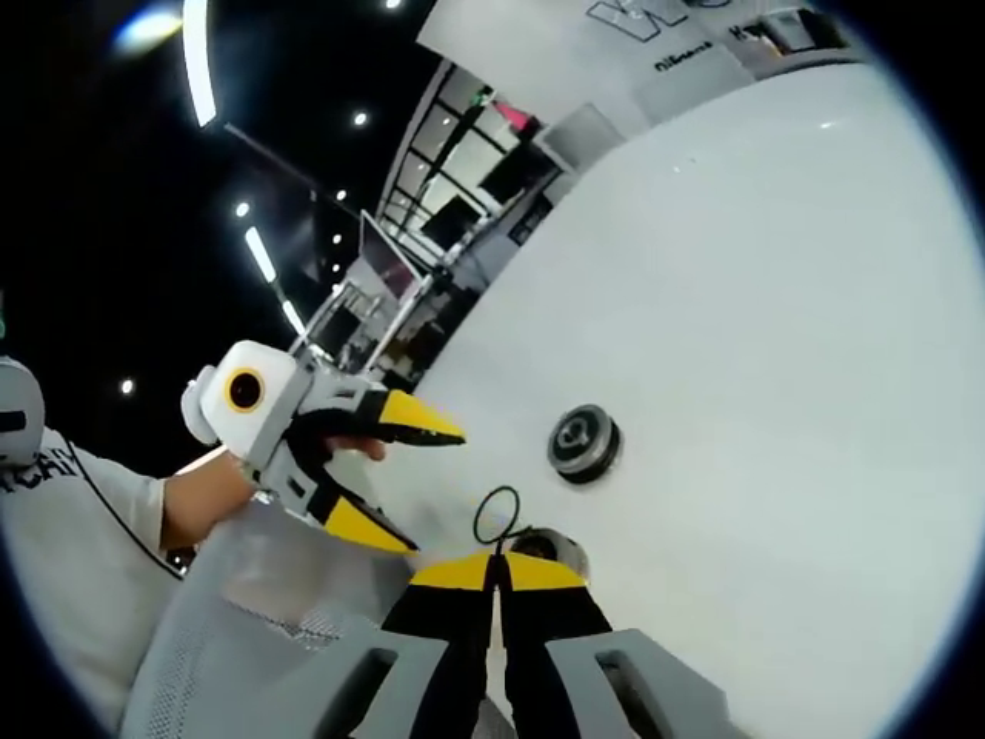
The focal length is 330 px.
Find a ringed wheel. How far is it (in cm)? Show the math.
Position in the image: (584, 444)
Edge pixels: (557, 471), (610, 418)
Apparent size = √((610 − 557)² + (471 − 418)²) = 75 px
True size ≈ 3.9 cm
Distance from the camera = focal length × true size / apparent size = 330 × 3.9 / 75 = 17.2 cm
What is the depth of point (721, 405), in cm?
13.1
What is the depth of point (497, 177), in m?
2.88
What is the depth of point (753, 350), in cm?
12.9
